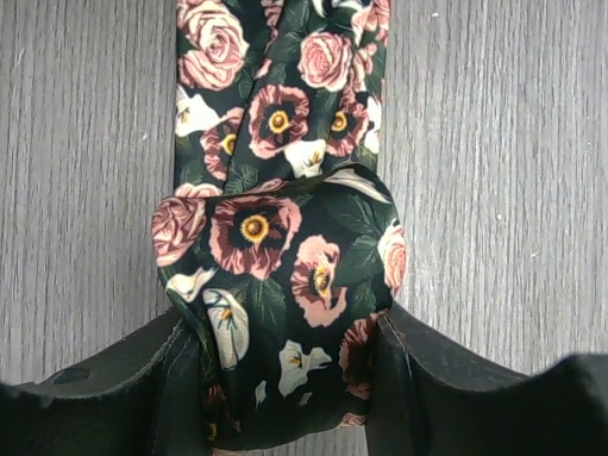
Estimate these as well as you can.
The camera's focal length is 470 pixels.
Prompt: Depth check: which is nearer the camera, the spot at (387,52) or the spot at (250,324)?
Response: The spot at (250,324).

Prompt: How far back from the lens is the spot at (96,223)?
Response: 6.1 inches.

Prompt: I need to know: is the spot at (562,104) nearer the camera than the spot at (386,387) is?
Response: No.

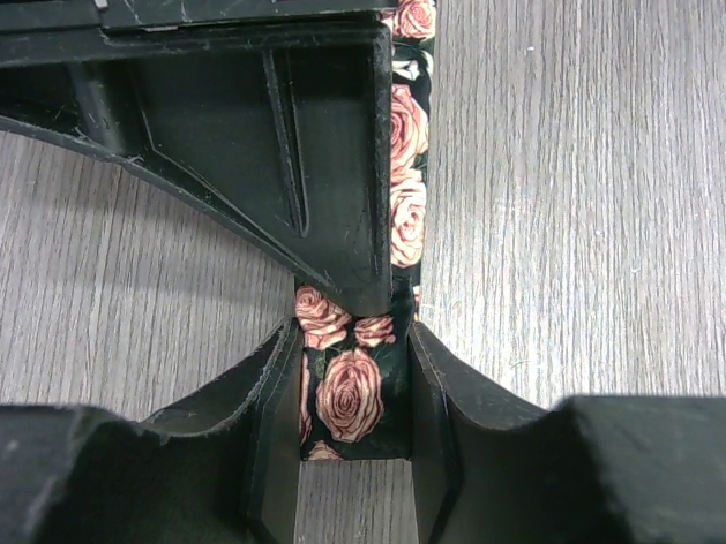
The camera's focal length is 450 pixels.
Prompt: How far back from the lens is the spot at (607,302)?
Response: 6.2 inches.

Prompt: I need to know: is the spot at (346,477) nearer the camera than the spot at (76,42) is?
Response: No.

